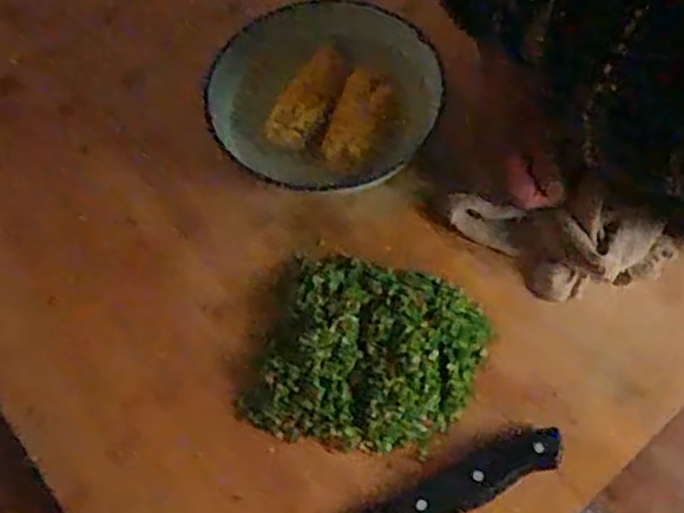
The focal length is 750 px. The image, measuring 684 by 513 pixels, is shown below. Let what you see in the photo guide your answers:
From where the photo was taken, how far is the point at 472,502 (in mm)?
484

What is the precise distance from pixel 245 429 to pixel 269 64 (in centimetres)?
27.7

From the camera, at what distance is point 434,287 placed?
541 mm

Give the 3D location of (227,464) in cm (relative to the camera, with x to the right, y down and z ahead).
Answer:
(-7.6, 13.9, 51.2)

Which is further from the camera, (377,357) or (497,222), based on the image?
(497,222)

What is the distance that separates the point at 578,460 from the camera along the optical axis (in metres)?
0.499

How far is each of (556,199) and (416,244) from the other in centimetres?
11.2

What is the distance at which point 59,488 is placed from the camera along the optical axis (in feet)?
1.662

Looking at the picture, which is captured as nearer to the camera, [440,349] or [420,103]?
[440,349]

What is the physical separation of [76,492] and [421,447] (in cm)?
22.7

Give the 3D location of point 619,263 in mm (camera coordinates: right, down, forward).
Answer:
(201, 5, 523)

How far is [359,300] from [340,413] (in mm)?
80

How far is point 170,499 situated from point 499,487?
0.707ft

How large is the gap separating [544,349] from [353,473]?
16.5cm

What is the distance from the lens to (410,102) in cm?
57.8

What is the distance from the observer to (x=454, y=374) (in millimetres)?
511

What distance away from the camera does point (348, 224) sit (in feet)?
1.957

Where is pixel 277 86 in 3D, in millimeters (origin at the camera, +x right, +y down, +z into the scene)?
(-49, -132, 588)

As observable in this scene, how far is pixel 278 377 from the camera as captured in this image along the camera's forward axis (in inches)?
20.09

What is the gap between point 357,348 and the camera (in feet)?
1.688
